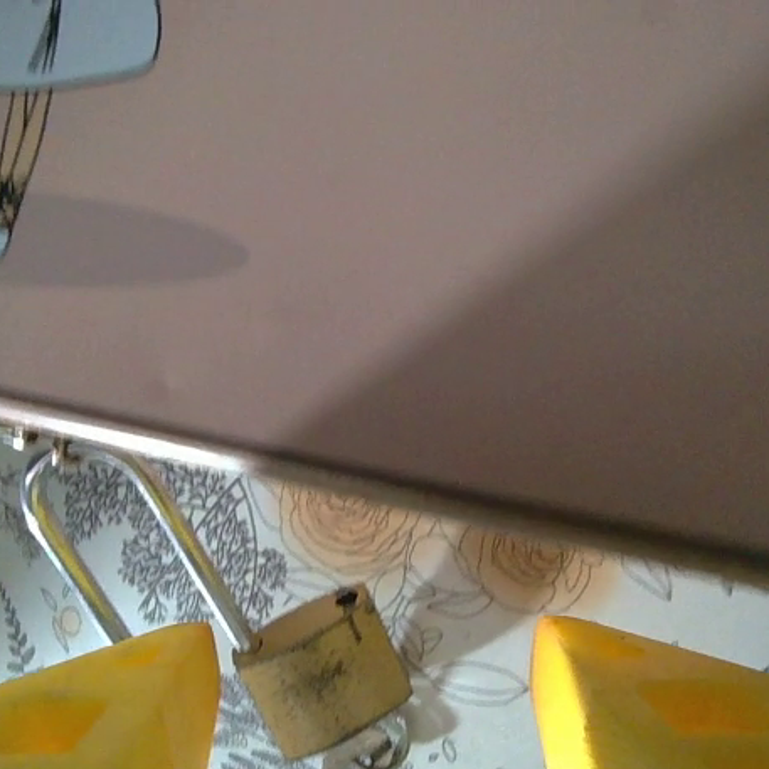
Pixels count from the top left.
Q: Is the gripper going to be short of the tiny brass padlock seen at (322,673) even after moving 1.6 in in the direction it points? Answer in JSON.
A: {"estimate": false}
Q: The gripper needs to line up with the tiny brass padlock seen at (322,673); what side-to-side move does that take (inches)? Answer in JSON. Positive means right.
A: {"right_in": -0.4}
